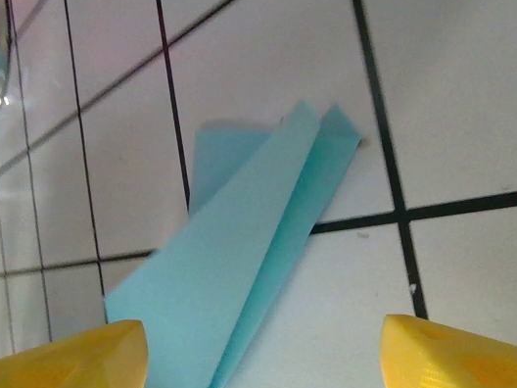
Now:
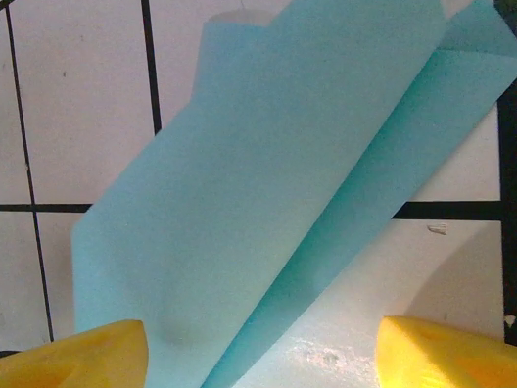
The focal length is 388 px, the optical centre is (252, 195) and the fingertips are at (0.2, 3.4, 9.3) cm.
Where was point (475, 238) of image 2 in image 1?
[385, 236]
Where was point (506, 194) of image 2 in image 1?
[398, 204]
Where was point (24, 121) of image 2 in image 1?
[92, 196]
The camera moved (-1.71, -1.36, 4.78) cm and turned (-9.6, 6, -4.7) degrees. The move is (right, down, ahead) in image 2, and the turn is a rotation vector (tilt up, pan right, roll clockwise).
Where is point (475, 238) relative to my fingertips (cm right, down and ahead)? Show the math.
Same point in image 1: (385, 236)
Lens distortion: small
With the camera's turn undone = (385, 236) rotated by (9.6, -6, 4.7) degrees = (339, 179)
Disparity in x = 339 - 475 = -136 px
Pixels from centre = 339 - 252 = 87 px
Depth = (focal length * move right - pixels from centre * move ahead) / disparity = (388 * (-1.71) - 87 * 4.78) / (-136) = (-663.48 - 415.86) / (-136) = -1079.34 / (-136) = 7.9 cm
Right of the camera = (x - centre x) * depth / focal length = (475 - 252) * 7.9 / 388 = 4.5 cm
Down from the camera = (y - centre y) * depth / focal length = (238 - 195) * 7.9 / 388 = 0.9 cm
Offset = (right, down, depth) - fingertips = (4.5, 0.9, 7.9) - (0.2, 3.4, 9.3) = (4.3, -2.5, -1.4) cm
Between the fingers? no
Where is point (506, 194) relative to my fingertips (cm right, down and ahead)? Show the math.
Same point in image 1: (398, 204)
Lens distortion: small
With the camera's turn undone = (398, 204) rotated by (9.6, -6, 4.7) degrees = (356, 149)
Disparity in x = 356 - 506 = -150 px
Pixels from centre = 356 - 252 = 104 px
Depth = (focal length * move right - pixels from centre * move ahead) / disparity = (388 * (-1.71) - 104 * 4.78) / (-150) = (-663.48 - 497.12) / (-150) = -1160.6 / (-150) = 7.7 cm
Right of the camera = (x - centre x) * depth / focal length = (506 - 252) * 7.7 / 388 = 5.0 cm
Down from the camera = (y - centre y) * depth / focal length = (194 - 195) * 7.7 / 388 = 0.0 cm
Offset = (right, down, depth) - fingertips = (5.0, 0.0, 7.7) - (0.2, 3.4, 9.3) = (4.8, -3.4, -1.6) cm
Between the fingers? no
